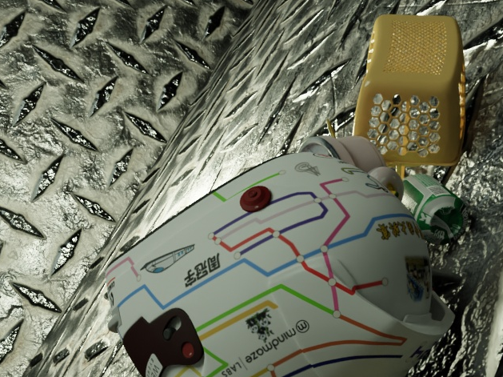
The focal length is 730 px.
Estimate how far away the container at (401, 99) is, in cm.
86.2
